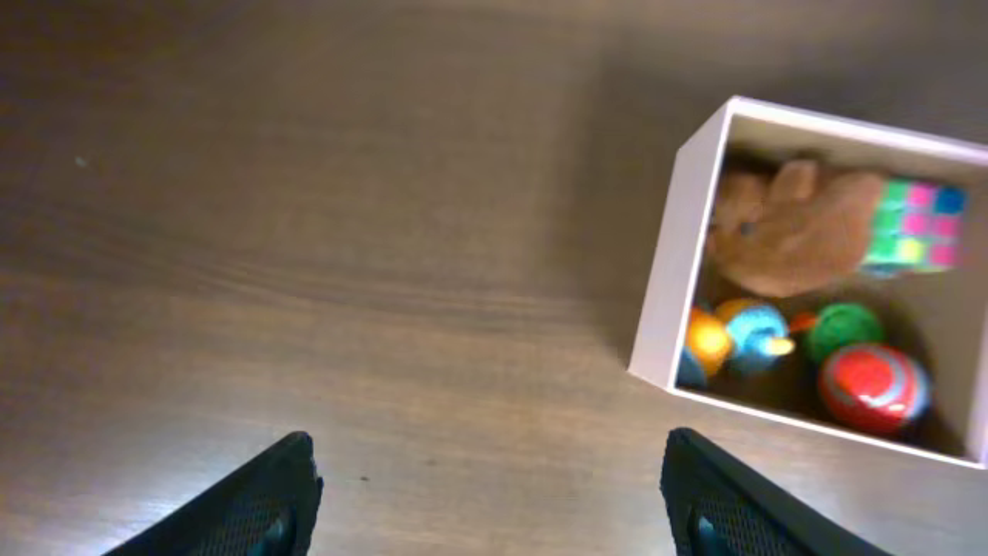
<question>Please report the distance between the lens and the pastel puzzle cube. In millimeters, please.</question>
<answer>~343 mm.</answer>
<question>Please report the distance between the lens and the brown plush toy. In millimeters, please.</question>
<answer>~320 mm.</answer>
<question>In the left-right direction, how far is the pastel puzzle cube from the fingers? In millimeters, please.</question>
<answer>294 mm right.</answer>
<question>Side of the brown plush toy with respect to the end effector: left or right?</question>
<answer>Right.</answer>
